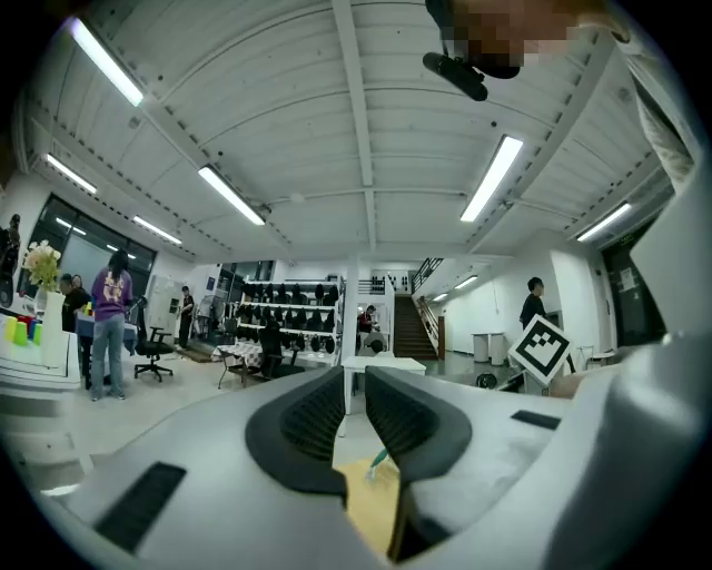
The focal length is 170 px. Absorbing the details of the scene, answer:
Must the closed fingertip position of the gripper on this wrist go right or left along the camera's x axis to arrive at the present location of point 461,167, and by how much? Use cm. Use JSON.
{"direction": "right", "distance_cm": 126.5}

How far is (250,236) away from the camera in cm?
331.7

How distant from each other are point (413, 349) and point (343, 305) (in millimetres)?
2686

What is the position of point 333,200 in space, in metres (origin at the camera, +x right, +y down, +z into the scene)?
(-0.317, -1.259, 2.369)

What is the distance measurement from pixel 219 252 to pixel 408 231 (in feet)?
15.964

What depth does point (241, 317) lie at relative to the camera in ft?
9.502

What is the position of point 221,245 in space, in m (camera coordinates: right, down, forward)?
(-3.447, -1.020, 3.672)

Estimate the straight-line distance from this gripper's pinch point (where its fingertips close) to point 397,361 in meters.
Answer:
1.929

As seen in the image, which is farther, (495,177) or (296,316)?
(296,316)

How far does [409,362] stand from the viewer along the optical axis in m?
1.724

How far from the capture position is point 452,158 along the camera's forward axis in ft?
4.869

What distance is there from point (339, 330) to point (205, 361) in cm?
322.1

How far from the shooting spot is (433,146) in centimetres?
139.5

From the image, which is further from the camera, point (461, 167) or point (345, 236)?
point (345, 236)

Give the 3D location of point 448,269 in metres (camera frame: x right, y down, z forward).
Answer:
(2.648, -0.409, 4.345)

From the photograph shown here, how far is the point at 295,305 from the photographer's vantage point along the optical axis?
2.797 metres

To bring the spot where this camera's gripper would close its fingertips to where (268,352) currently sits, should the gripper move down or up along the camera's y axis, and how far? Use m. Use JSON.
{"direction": "down", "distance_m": 0.958}

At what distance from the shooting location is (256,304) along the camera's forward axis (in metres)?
2.916

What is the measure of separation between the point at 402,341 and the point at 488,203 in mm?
3927

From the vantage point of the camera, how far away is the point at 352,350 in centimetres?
298.8

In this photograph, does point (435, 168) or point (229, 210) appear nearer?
point (435, 168)

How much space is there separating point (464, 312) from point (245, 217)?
21.137 ft

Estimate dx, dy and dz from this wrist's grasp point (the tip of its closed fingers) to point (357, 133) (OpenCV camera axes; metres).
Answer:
(0.022, -1.411, 1.095)

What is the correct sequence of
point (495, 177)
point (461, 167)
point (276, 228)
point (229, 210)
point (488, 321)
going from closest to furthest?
point (495, 177), point (461, 167), point (229, 210), point (276, 228), point (488, 321)

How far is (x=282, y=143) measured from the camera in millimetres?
1433

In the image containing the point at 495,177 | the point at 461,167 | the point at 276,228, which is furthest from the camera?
the point at 276,228

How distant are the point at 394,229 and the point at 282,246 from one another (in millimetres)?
2360
